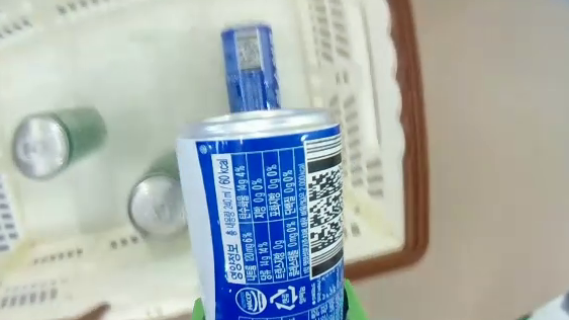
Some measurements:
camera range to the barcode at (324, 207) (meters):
0.10
